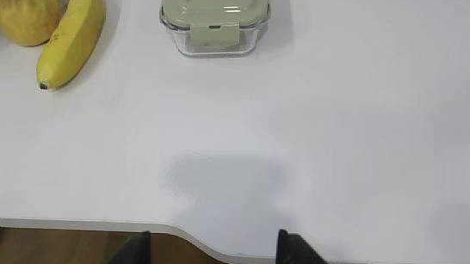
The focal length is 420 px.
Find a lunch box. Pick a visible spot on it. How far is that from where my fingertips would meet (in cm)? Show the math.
Where the fingertips would meet: pixel (211, 262), depth ≈ 12.1 cm
Lunch box: pixel (215, 16), depth ≈ 39.1 cm
Forward = object depth - fingertip depth = 39.1 - 12.1 = 27.0 cm
Right of the fingertips ≈ 0.1 cm
Down from the fingertips ≈ -17.1 cm
Distance = √(forward² + right² + down²) = √(27.0² + 0.1² + (-17.1)²) = 32.0 cm
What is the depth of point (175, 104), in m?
0.412
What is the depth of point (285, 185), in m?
0.355
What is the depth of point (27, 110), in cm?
41.7
